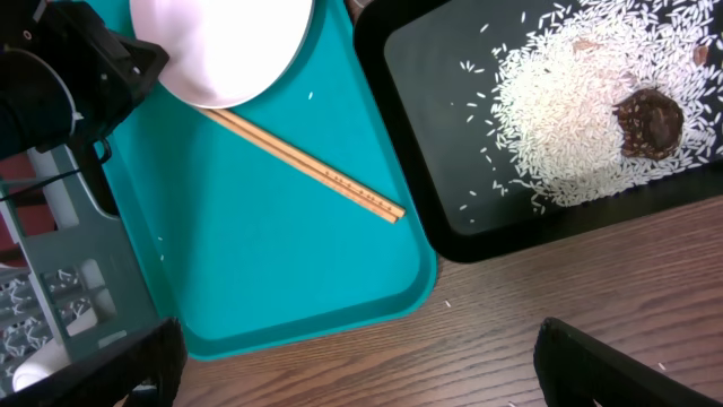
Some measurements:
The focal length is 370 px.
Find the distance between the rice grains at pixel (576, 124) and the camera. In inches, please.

9.6

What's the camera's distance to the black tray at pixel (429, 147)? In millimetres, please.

280

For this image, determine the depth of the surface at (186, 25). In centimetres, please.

33.2

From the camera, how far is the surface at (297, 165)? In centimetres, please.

31.6

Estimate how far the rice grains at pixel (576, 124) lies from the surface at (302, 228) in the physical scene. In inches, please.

8.9

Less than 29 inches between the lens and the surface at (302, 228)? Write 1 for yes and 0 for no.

1

